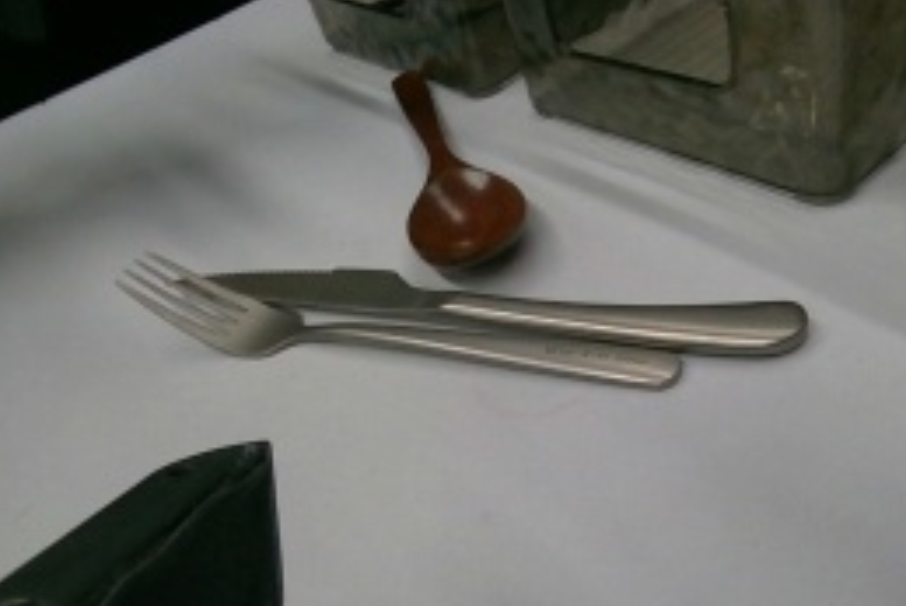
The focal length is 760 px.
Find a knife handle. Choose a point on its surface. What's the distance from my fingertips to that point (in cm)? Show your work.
Where the fingertips would meet: pixel (622, 454), depth ≈ 11.2 cm
Knife handle: pixel (739, 327), depth ≈ 20.4 cm
Forward = object depth − fingertip depth = 20.4 − 11.2 = 9.2 cm
Right of the fingertips ≈ 3.9 cm
Down from the fingertips ≈ -2.8 cm
Distance = √(forward² + right² + down²) = √(9.2² + 3.9² + (-2.8)²) = 10.4 cm
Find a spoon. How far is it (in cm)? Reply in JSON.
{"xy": [466, 211], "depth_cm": 24.8}
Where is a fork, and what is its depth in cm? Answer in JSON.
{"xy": [250, 331], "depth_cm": 25.9}
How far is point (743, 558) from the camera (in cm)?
16.5
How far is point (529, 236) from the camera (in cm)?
26.2
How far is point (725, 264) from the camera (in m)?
0.229
